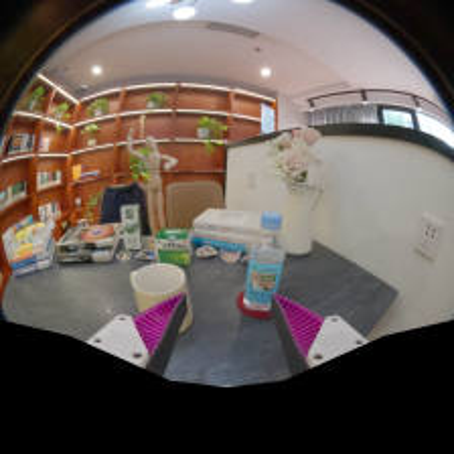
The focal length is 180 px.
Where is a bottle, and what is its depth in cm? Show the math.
Position in the image: (266, 264)
Opposite edges: (250, 259), (282, 264)
Span in the image = sqrt((282 - 250)**2 + (264 - 259)**2) = 32 px
Real span ~ 4.9 cm
Distance from the camera = focal length * real span / span in the image = 180 * 4.9 / 32 = 27.6 cm
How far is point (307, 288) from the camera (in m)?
0.338
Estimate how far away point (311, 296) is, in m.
0.313
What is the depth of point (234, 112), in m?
2.228
